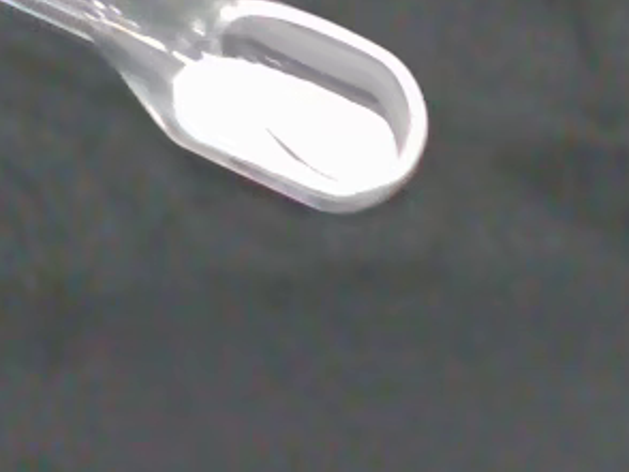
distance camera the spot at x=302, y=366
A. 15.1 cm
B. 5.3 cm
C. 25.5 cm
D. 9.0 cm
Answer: C. 25.5 cm
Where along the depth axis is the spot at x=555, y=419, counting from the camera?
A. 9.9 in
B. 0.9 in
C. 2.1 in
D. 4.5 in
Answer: A. 9.9 in
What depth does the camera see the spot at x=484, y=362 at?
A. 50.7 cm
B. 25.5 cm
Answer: B. 25.5 cm
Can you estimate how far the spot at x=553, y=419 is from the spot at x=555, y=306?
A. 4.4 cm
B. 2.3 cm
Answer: B. 2.3 cm
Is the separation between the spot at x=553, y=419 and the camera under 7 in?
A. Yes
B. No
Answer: B. No
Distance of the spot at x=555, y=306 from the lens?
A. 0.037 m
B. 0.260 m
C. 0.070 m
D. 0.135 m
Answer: B. 0.260 m
